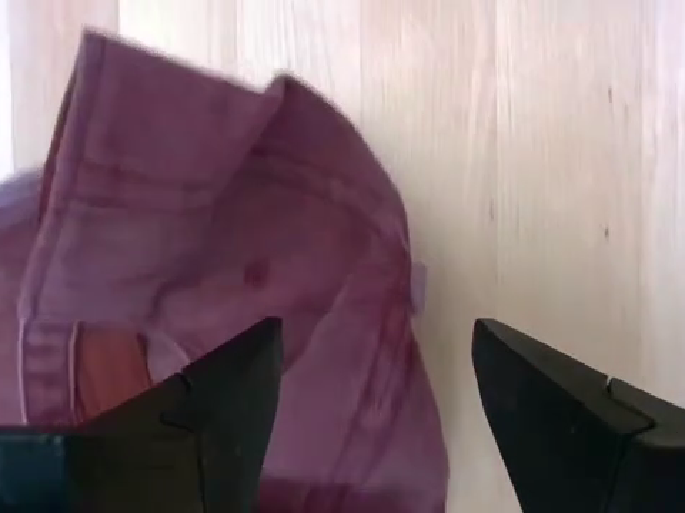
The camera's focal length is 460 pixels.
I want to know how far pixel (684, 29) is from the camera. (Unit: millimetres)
It's roughly 159 mm from the lens.

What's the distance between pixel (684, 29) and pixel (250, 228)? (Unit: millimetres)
Roughly 165 mm.

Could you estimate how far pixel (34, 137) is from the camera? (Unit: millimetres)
Depth: 184 mm.

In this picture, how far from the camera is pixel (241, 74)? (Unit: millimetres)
176 mm, roughly.

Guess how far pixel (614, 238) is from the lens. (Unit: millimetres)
The depth is 162 mm.

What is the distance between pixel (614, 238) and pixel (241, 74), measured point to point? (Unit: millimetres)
149 mm or so.

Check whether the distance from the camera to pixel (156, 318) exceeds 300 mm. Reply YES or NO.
NO

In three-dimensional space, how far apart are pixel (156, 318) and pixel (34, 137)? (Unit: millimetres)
Close to 91 mm.

